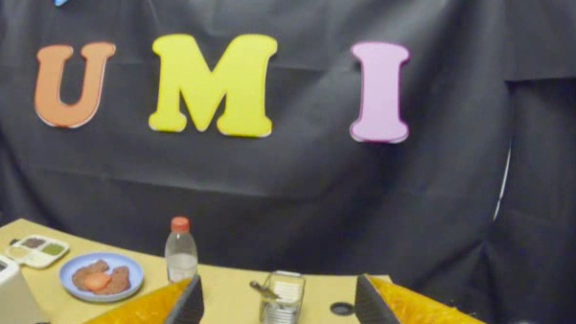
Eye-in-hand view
- distance camera to the point at (x=402, y=202): 0.859 metres
- sensor-to-point at (x=44, y=101) distance: 0.770 metres
- the point at (x=480, y=101) vs the point at (x=518, y=247) nearer: the point at (x=518, y=247)
- the point at (x=212, y=319) depth value: 0.531 metres
- closer one (the point at (x=225, y=214), the point at (x=242, y=320)): the point at (x=242, y=320)
- d(the point at (x=212, y=319), the point at (x=44, y=101)): 0.918 metres
